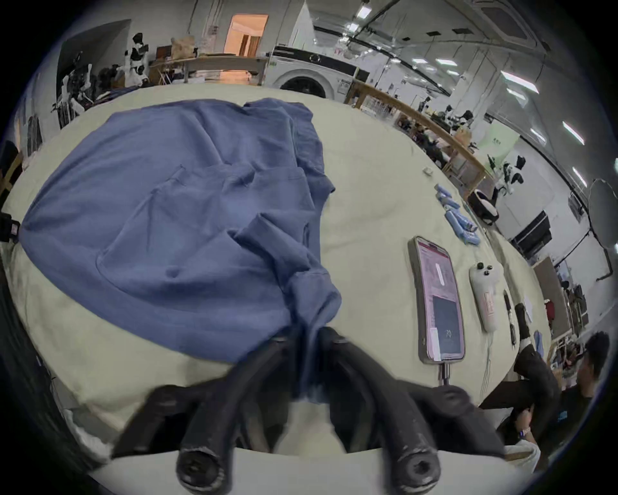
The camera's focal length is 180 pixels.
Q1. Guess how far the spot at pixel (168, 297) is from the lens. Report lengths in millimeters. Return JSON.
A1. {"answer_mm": 81}

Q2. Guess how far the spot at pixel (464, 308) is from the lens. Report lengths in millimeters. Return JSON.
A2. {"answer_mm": 191}

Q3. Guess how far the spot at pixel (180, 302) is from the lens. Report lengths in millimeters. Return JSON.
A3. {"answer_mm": 84}

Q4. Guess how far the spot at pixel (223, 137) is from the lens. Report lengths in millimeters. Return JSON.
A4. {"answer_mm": 176}

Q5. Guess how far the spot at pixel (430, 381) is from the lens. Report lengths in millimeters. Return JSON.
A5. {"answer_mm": 123}

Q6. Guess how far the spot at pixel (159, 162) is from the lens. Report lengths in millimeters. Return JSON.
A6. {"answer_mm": 131}

